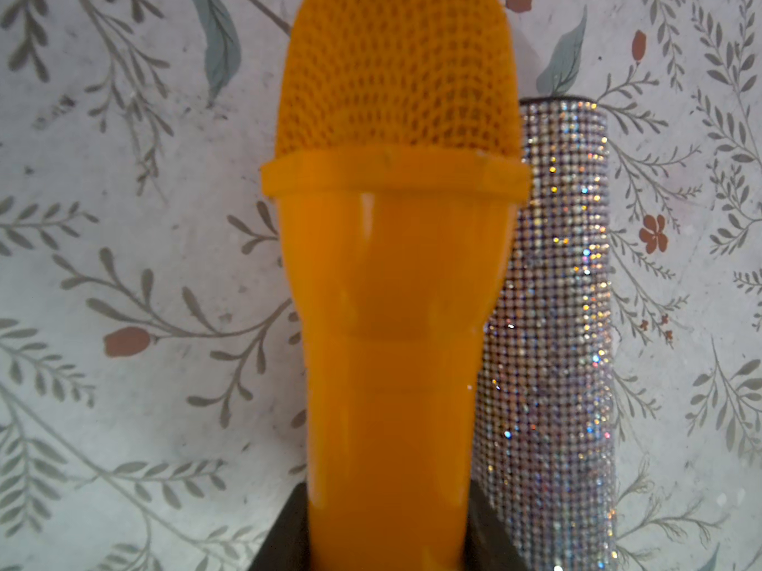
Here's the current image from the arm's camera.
the glittery silver microphone at <550, 363> offset left or right of the gripper: Right 4.0 centimetres
forward TCP travel left to the glittery silver microphone at <550, 363>: 1.4 centimetres
the glittery silver microphone at <550, 363> vertical alignment error from the gripper axis, hand camera: Up 2.9 centimetres
